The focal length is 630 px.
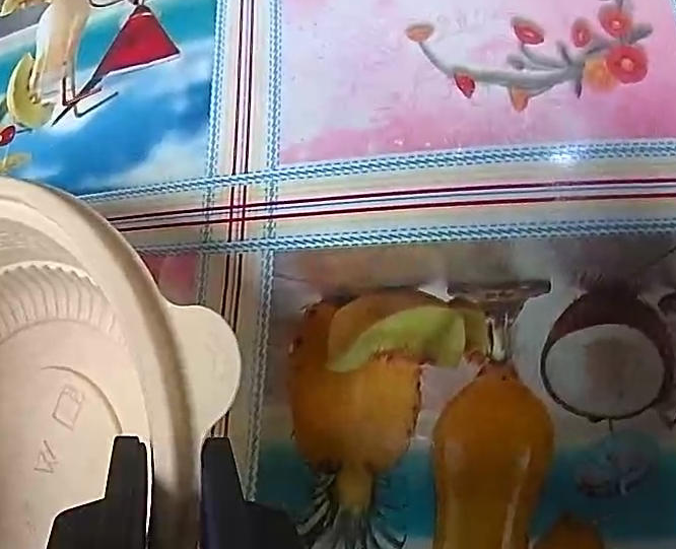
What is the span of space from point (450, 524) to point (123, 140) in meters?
0.151

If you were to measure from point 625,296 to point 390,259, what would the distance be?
0.061 meters

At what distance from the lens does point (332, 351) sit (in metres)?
0.156

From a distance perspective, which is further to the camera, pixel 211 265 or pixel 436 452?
pixel 211 265

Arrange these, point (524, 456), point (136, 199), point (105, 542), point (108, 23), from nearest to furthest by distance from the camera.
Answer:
point (105, 542) → point (524, 456) → point (136, 199) → point (108, 23)

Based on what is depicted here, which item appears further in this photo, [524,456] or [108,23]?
[108,23]

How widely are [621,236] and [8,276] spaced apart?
0.166 metres

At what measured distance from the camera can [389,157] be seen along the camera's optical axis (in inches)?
6.51

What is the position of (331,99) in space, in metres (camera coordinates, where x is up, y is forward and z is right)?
(0.049, 0.174, 0.000)

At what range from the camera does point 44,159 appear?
20.0 cm

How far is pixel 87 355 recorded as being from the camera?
0.511 feet

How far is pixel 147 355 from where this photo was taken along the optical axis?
112 mm

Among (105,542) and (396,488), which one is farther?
(396,488)

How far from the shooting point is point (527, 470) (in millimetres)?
137

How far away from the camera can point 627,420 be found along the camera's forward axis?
5.24 inches

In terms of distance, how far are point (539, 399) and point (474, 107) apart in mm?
76

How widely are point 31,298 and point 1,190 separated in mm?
40

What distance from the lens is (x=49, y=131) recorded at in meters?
0.202

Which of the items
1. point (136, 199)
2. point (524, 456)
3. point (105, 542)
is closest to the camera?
point (105, 542)

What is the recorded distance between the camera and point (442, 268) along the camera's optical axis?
154 millimetres

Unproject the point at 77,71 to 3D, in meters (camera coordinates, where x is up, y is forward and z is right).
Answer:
(0.076, 0.207, -0.092)

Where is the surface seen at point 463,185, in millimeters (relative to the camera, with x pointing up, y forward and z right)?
(23, 158, 33)

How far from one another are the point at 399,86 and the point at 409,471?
101mm
